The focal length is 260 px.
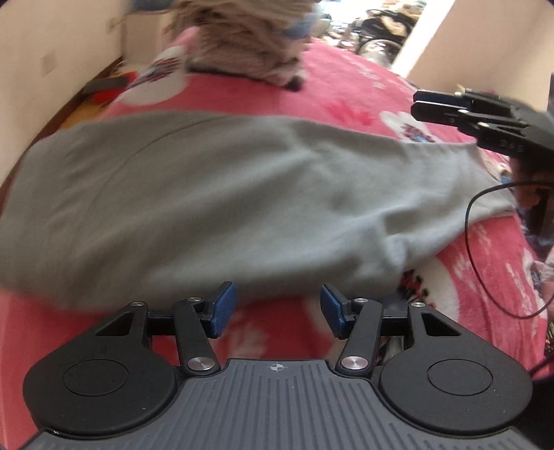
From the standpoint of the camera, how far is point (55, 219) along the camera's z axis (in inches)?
6.52

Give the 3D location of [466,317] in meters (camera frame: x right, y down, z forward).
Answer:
(0.241, 0.114, 0.256)

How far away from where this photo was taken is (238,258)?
0.198 m

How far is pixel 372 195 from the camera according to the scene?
11.88 inches

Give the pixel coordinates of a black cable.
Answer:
[467, 243]

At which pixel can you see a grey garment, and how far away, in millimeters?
(215, 194), 217 millimeters

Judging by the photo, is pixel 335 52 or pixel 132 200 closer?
pixel 132 200

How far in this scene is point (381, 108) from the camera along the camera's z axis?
50.7 centimetres

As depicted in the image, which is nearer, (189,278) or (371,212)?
(189,278)

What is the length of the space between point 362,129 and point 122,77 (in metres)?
1.190

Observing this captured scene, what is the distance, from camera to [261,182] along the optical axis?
24.6cm

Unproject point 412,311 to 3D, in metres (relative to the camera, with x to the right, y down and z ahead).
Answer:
(0.050, 0.031, 0.085)

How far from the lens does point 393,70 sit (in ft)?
5.360

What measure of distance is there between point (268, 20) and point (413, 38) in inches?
74.30

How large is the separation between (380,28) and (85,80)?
2112mm

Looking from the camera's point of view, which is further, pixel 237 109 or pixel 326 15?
pixel 326 15

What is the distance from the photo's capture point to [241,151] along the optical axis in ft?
0.835

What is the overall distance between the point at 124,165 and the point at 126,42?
1.485m

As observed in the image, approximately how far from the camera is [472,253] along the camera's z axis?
1.066ft

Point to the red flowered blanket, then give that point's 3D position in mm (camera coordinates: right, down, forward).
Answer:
[485,277], at (323, 76, 306)
